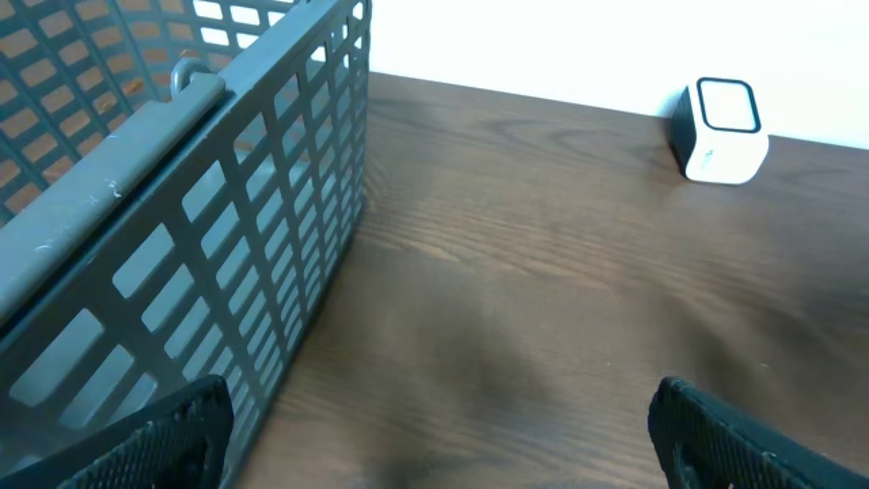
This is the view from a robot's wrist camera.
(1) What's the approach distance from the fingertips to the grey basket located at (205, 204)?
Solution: 9.0 centimetres.
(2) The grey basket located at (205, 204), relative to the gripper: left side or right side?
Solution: Left.
